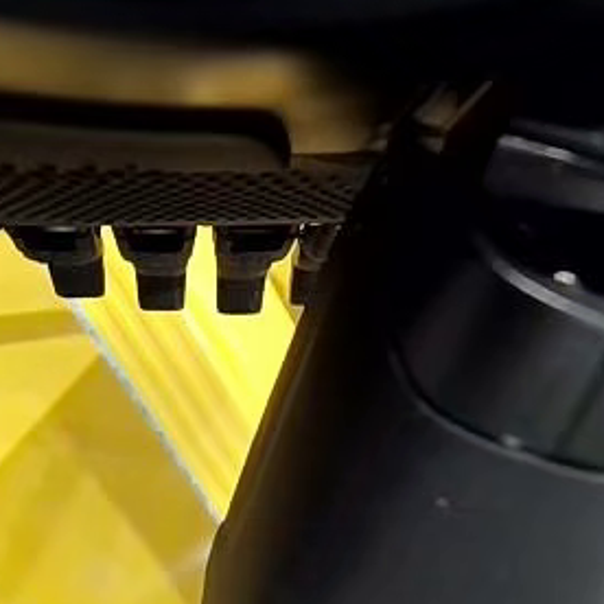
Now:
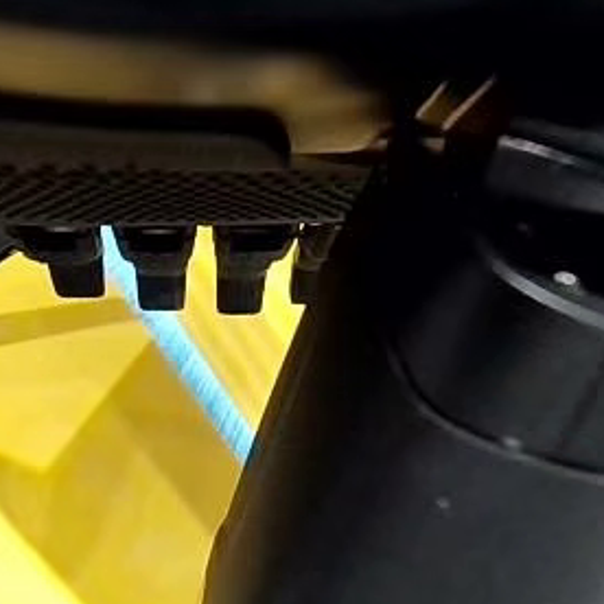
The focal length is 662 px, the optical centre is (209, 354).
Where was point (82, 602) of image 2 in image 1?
out of view
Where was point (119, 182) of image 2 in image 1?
on the gripper
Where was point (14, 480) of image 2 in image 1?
out of view
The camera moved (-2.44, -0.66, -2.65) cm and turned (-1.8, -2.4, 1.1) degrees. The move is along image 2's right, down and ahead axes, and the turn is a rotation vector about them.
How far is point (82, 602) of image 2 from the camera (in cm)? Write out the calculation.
Match in image 1: out of view, so can't triangulate
Depth by eye ~ 63.8 cm
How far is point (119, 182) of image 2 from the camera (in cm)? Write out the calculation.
Match in image 1: it moves with the camera, so can't triangulate
Depth by eye ~ 6.9 cm
